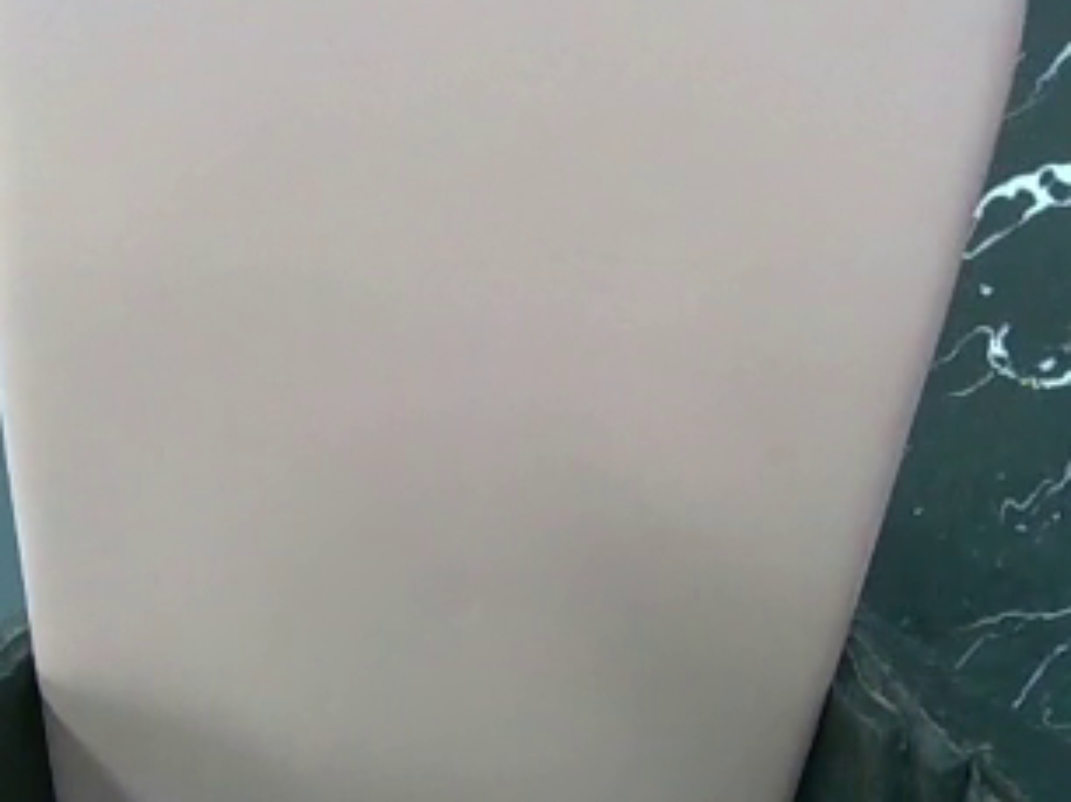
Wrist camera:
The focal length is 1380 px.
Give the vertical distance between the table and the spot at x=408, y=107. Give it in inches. 12.0 inches
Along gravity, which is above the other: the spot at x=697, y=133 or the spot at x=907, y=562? the spot at x=697, y=133
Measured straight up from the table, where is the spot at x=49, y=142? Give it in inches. 12.4 inches
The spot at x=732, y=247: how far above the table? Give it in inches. 11.3 inches
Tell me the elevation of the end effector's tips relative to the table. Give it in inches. 9.6 inches
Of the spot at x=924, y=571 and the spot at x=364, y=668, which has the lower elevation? the spot at x=924, y=571
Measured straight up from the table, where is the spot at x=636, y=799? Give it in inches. 9.8 inches
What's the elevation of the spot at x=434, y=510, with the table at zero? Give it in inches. 11.1 inches
